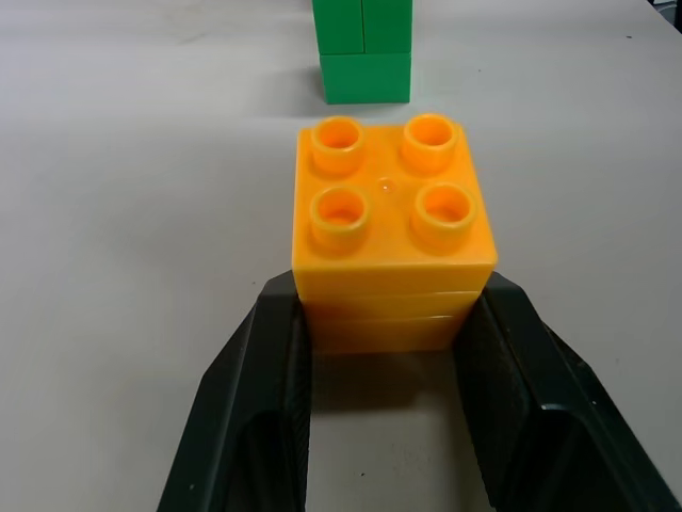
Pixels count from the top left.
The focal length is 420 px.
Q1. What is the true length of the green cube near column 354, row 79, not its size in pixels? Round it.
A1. 1 in

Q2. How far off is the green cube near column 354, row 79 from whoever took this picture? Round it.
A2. 6 in

